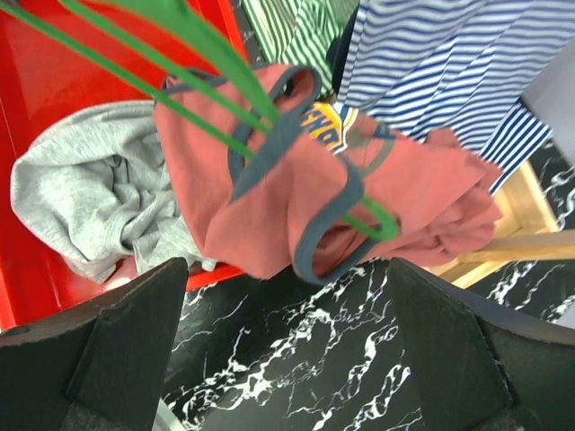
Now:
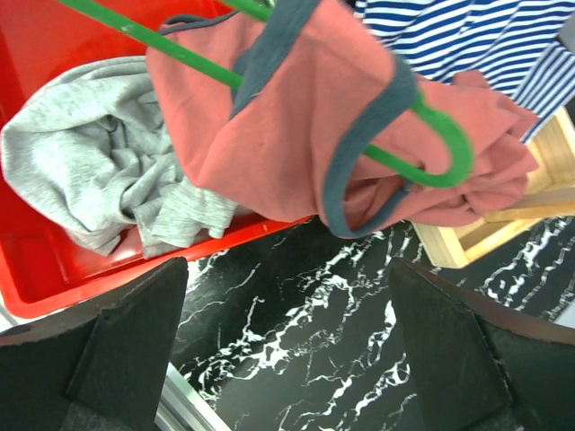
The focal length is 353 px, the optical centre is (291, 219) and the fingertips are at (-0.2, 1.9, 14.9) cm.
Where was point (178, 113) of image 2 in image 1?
[181, 170]
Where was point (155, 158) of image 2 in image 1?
[155, 194]
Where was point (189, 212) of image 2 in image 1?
[184, 246]
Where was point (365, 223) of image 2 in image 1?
[336, 267]
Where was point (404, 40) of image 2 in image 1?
[384, 102]
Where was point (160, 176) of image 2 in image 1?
[159, 211]
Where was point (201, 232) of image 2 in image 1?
[195, 264]
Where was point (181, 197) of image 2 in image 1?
[179, 231]
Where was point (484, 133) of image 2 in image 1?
[453, 187]
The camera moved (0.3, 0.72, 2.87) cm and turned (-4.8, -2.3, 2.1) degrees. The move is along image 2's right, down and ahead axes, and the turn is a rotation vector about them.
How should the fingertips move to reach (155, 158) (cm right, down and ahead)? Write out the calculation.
Same point in image 1: (155, 194)
Lens distortion: small, but the parallax is too slight for a reliable depth
Depth ≈ 35.6 cm
Right of the camera = (x − centre x) × depth / focal length = (155 − 291) × 35.6 / 353 = -13.7 cm
Down from the camera = (y − centre y) × depth / focal length = (158 − 219) × 35.6 / 353 = -6.2 cm
From the fingertips = (right, down, depth) − fingertips = (-13.7, -6.2, 35.6) − (-0.2, 1.9, 14.9) = (-13.5, -8.1, 20.7) cm
Is that point where the fingertips would close? no
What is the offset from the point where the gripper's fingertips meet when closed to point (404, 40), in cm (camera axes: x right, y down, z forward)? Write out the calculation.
Same point in image 1: (384, 102)
Lens distortion: small
With the camera's turn undone = (384, 102) rotated by (4.8, 2.3, -2.1) degrees = (398, 63)
Shift in y = 63 − 40 = 23 px
Pixels from centre = 63 − 219 = -156 px
Depth = (focal length × move down − pixels from centre × move ahead) / shift = (353 × 0.72 − (-156) × 2.87) / 23 = (254.16 − (-447.72)) / 23 = 701.88 / 23 = 30.5 cm
Right of the camera ≈ 9.9 cm
Down from the camera ≈ -15.6 cm
From the fingertips = (right, down, depth) − fingertips = (9.9, -15.6, 30.5) − (-0.2, 1.9, 14.9) = (10.1, -17.5, 15.6) cm
Is that point where the fingertips would close? no
